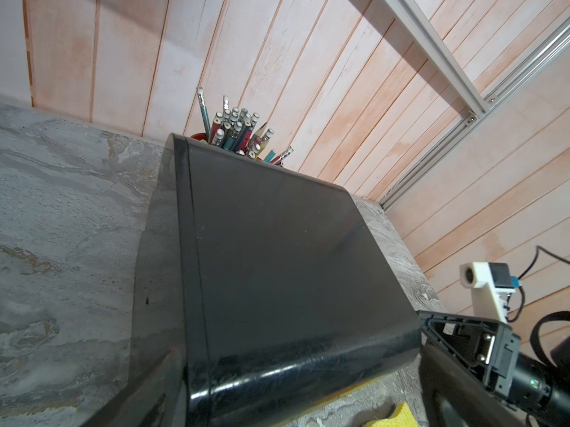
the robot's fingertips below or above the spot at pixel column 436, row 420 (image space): above
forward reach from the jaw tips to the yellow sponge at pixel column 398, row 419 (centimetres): 11.6
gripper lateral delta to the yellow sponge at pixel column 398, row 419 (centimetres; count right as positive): 13.3
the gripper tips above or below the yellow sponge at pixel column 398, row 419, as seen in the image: above
